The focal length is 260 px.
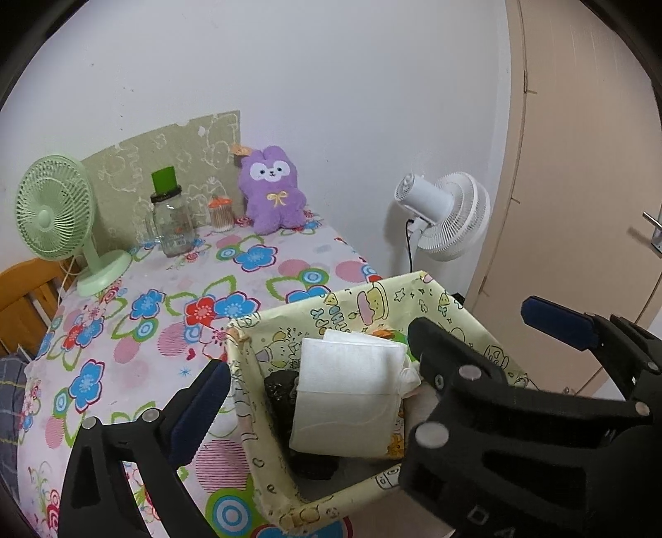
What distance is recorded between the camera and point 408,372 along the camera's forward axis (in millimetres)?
154

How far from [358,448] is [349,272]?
0.301 m

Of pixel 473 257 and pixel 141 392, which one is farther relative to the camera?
pixel 473 257

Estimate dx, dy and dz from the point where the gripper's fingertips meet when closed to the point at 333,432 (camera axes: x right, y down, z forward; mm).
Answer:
(0, 60, 21)

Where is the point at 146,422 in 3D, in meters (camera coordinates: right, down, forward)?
(-0.064, 0.045, 0.061)

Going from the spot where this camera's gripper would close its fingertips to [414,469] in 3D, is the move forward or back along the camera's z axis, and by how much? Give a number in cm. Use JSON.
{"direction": "back", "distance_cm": 8.5}

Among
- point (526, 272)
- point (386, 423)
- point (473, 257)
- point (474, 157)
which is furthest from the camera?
point (473, 257)

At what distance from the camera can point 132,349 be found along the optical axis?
27.4 centimetres

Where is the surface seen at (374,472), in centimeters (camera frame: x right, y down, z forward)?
(3.4, 15.4, 17.3)

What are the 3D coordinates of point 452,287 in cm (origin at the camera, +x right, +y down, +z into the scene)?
(64.1, -1.4, 127.8)

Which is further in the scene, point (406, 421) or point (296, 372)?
point (296, 372)

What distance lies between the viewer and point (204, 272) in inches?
16.58

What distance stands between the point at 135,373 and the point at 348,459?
0.925 ft

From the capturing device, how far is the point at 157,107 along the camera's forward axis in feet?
1.197

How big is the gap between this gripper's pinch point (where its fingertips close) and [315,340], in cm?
3.2

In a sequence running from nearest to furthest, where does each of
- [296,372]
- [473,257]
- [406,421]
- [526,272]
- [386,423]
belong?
[386,423] < [406,421] < [296,372] < [526,272] < [473,257]

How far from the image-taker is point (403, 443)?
0.173m

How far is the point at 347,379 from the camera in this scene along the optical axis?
0.506ft

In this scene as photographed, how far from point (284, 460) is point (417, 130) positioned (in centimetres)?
87.9

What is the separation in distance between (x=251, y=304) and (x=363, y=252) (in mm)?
593

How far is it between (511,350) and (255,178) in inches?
53.63

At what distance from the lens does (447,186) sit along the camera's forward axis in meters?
0.677

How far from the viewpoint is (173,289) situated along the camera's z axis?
0.383 metres

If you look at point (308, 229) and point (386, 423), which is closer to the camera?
point (386, 423)

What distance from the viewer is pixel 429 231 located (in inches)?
27.86

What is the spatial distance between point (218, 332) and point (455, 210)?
0.646 metres

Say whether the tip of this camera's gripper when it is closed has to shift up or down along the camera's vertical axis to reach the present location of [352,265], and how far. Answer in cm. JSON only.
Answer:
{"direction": "up", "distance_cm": 7.7}
